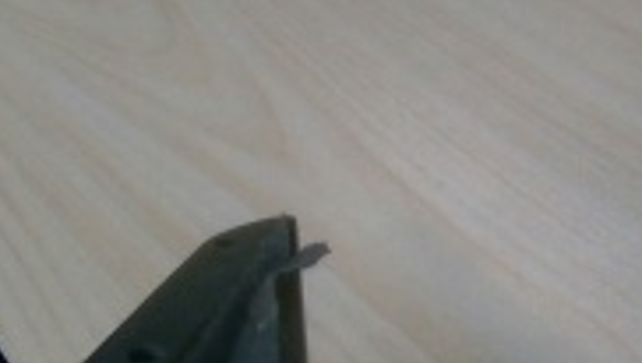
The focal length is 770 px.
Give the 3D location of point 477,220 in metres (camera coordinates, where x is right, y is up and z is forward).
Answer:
(0.029, -0.007, 0.139)

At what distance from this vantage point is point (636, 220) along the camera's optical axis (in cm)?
12.7

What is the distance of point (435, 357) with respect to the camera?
12.8cm

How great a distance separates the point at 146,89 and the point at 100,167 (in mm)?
21

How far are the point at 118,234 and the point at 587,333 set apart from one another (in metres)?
0.10

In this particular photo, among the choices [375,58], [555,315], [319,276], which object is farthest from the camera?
[375,58]

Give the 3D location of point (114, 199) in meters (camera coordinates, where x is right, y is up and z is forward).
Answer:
(-0.041, -0.004, 0.172)

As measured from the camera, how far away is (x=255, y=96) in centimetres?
17.3

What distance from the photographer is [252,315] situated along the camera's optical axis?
3.25 inches

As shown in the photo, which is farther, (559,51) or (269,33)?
(269,33)

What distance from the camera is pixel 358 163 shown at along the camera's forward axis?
155mm

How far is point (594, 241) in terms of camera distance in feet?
0.42

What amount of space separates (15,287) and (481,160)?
96 millimetres

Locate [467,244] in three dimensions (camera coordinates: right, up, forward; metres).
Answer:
(0.027, -0.012, 0.137)

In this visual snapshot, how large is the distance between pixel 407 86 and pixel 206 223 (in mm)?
49

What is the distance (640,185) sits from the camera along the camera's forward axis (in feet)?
0.43

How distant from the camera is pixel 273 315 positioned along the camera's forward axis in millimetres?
89

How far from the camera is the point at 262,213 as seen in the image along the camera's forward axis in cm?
15.7

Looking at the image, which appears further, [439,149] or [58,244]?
[58,244]

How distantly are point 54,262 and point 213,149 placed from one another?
1.50 inches

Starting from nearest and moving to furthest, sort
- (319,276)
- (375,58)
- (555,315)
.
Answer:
(555,315) < (319,276) < (375,58)

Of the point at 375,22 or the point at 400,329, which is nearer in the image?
the point at 400,329
